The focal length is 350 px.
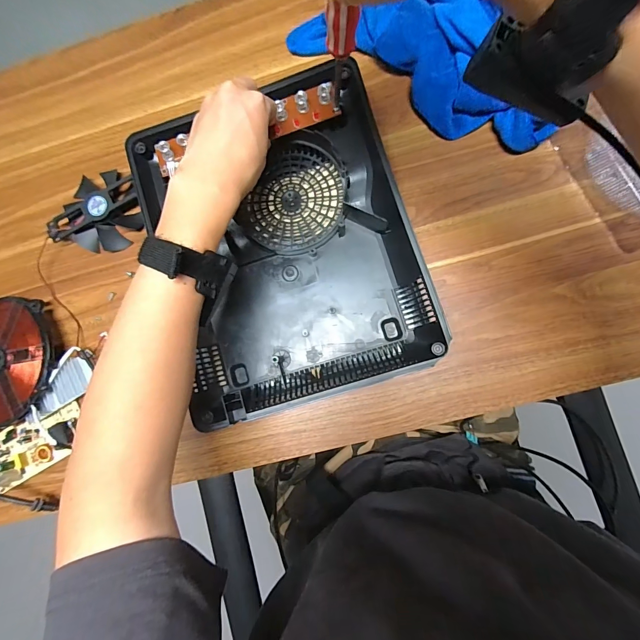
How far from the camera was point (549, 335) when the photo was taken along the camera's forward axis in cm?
39.0

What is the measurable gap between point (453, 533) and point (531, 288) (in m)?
0.27

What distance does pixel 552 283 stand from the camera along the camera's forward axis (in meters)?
0.39

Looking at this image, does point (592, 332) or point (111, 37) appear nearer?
point (592, 332)

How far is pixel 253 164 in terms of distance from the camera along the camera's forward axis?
30.3 centimetres

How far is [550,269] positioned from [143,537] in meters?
0.45

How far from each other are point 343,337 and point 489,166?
0.26 metres

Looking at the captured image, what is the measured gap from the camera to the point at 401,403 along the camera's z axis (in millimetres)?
394

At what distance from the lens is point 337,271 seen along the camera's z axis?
39.8 cm

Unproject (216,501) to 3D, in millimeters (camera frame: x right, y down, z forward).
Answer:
(-149, 261, 494)

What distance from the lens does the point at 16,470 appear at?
416 mm

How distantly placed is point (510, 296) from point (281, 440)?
1.012ft

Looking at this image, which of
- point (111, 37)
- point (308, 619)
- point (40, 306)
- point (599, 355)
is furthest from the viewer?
point (111, 37)

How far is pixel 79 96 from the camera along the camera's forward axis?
1.527 feet

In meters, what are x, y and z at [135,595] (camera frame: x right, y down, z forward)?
(-0.106, 0.159, 0.196)

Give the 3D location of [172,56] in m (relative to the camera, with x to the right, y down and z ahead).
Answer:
(-0.194, -0.347, 0.459)

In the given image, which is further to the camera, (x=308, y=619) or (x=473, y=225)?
(x=473, y=225)

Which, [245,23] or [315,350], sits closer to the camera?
[315,350]

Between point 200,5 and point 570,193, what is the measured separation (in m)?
0.53

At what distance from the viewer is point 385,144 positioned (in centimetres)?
42.0

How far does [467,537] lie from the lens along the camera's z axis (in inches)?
11.82

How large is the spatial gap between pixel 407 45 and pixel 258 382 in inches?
16.51

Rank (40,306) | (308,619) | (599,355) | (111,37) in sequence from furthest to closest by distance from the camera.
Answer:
(111,37), (40,306), (599,355), (308,619)
